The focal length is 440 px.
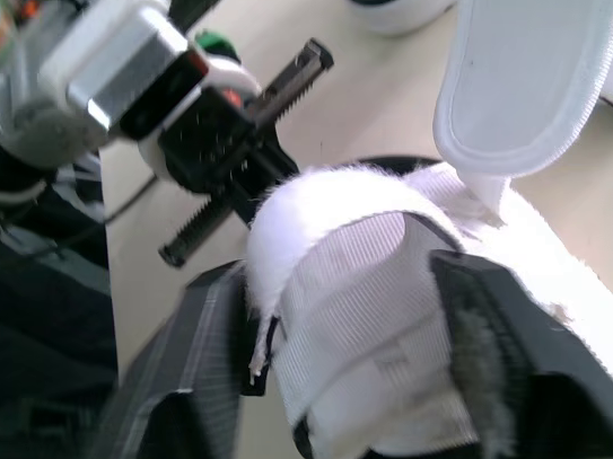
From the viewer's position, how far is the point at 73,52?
0.425 feet

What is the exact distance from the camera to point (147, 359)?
6.7 centimetres

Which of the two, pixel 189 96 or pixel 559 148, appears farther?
pixel 189 96

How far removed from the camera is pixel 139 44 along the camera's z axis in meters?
0.129

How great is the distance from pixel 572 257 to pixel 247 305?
129mm

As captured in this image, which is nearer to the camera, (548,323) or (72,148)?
(548,323)

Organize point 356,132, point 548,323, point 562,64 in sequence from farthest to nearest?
point 356,132 → point 562,64 → point 548,323

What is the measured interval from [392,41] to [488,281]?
0.224 metres

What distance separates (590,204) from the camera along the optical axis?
16.7 centimetres

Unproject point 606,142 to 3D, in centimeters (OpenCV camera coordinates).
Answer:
(12.0, -3.5, 17.4)

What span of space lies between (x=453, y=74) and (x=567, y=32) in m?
0.029

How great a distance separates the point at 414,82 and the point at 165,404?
8.60 inches

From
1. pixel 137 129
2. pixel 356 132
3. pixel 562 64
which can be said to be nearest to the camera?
pixel 562 64

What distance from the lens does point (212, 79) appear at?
0.577ft

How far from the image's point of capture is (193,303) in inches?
3.01

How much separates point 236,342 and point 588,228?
0.146 meters

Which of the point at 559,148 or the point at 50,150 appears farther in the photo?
the point at 50,150

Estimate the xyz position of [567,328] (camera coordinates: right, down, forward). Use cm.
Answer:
(4.0, 1.5, 6.7)

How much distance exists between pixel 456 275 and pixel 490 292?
1.2cm

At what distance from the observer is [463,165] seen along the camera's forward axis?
121 millimetres

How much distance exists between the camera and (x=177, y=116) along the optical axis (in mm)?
172

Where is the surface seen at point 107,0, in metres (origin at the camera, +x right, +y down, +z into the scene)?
(-0.057, -0.065, 0.126)

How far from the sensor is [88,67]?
130mm
